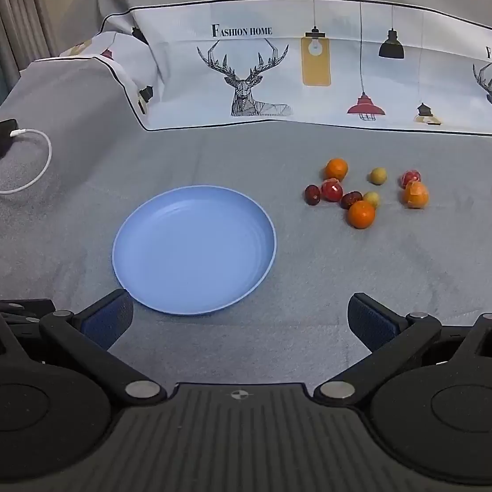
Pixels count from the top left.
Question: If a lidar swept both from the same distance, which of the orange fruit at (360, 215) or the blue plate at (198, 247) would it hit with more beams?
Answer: the blue plate

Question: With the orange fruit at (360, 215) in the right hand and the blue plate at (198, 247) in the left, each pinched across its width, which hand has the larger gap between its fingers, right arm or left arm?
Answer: left arm

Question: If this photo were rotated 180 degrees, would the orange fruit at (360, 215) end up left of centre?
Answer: yes

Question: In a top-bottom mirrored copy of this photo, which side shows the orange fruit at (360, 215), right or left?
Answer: right

